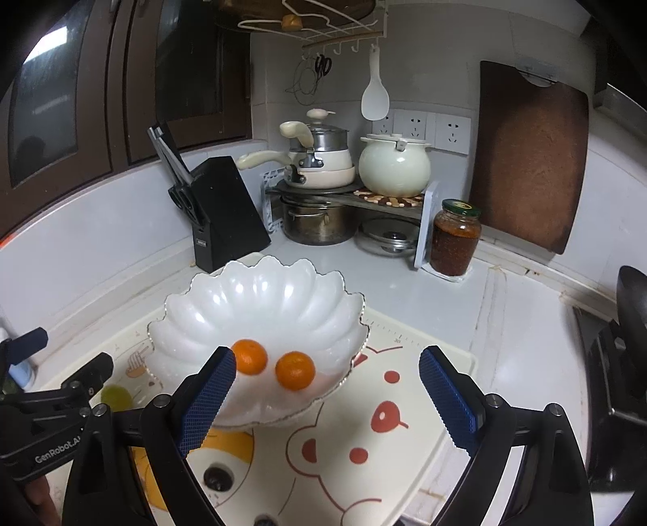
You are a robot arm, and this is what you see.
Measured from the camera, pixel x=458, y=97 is 0.399 metres away.
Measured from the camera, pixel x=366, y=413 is 0.253 metres away.
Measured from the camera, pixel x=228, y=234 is 0.478 metres away.
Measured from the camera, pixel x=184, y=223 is 0.498 metres away.
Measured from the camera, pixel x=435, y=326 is 0.370 metres away.
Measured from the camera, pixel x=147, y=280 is 0.447 metres away.
